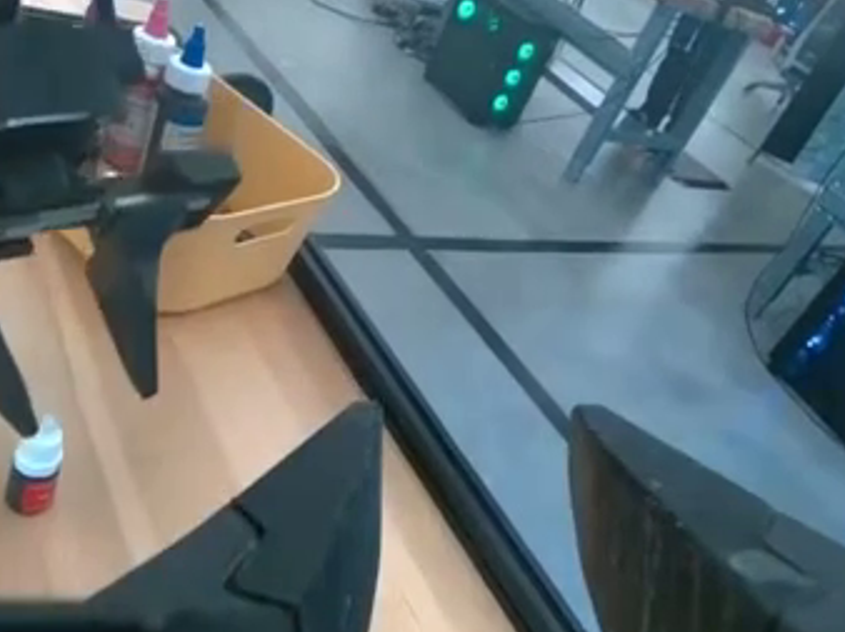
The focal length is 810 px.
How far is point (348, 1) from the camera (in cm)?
423.2
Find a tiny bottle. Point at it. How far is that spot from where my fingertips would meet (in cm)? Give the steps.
Where the fingertips would meet: pixel (479, 451), depth ≈ 10.9 cm
Tiny bottle: pixel (38, 455), depth ≈ 32.1 cm
Ahead = object depth - fingertip depth = 32.1 - 10.9 = 21.2 cm
Right of the fingertips ≈ -15.5 cm
Down from the fingertips ≈ 3.8 cm
Straight-line distance = √(ahead² + right² + down²) = √(21.2² + (-15.5)² + 3.8²) = 26.5 cm
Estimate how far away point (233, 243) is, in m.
0.453
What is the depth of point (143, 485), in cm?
37.0
